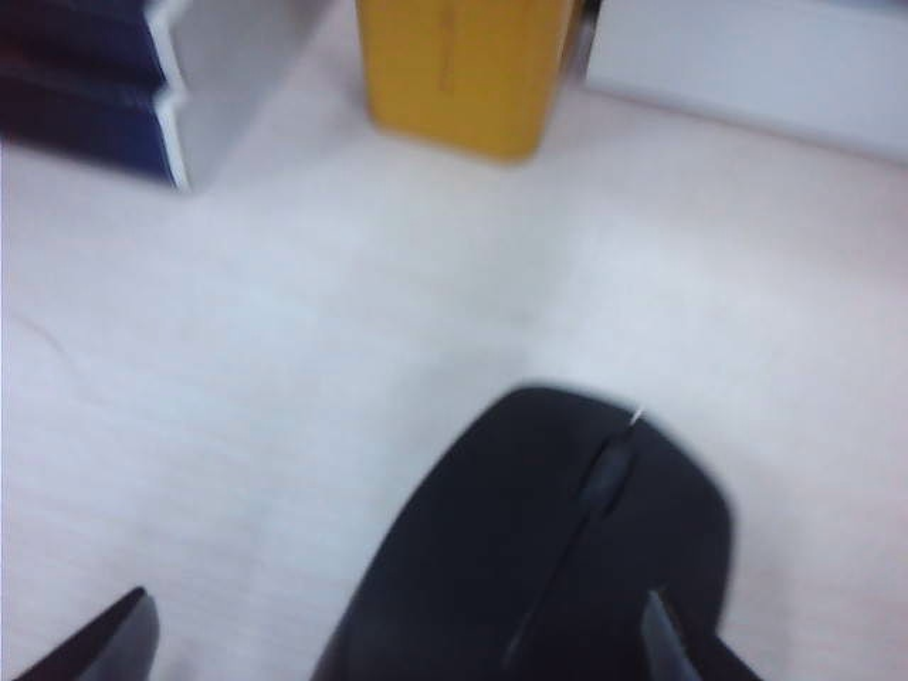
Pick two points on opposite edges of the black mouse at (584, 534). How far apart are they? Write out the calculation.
True span ≈ 6.9 cm
Endpoints: (388, 534), (729, 534)
Span in the image = 729 - 388 = 341 px
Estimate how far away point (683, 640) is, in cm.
8.4
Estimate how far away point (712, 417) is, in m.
0.164
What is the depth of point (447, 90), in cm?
19.0
